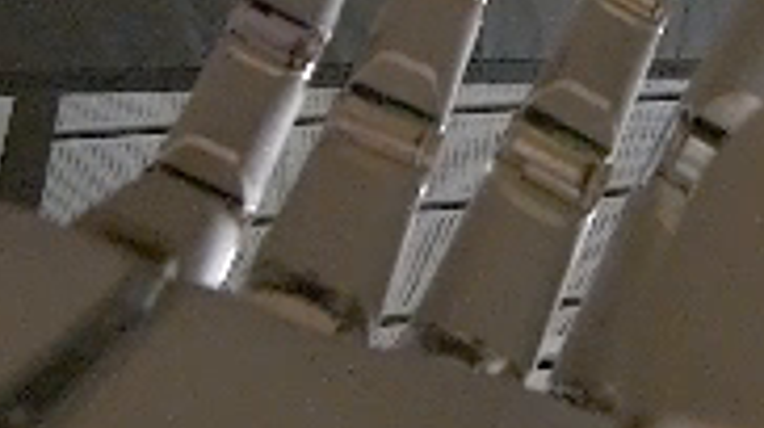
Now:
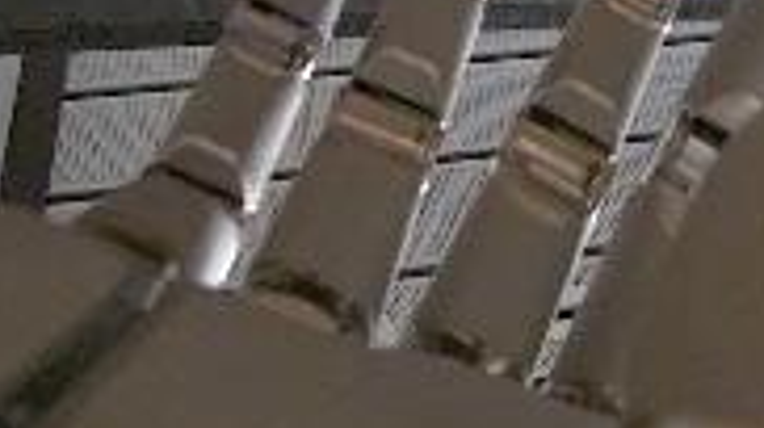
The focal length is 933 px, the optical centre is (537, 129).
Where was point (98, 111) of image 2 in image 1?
[89, 151]
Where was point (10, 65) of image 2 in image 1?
[2, 104]
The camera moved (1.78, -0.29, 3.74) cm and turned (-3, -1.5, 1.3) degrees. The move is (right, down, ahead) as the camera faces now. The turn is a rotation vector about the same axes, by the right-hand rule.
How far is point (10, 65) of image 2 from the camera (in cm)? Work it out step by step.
In image 1: (2, 104)
Lens distortion: small
Without the rotation = (2, 104) rotated by (3, 1.5, -1.3) degrees = (32, 67)
Parallax in x = 32 - 10 = 22 px
Pixels from centre = 32 - 537 = -505 px
Depth = (focal length * move right - pixels from centre * move ahead) / parallax = (933 * 1.78 - (-505) * 3.74) / 22 = (1660.74 - (-1888.7)) / 22 = 3549.44 / 22 = 161.3 cm
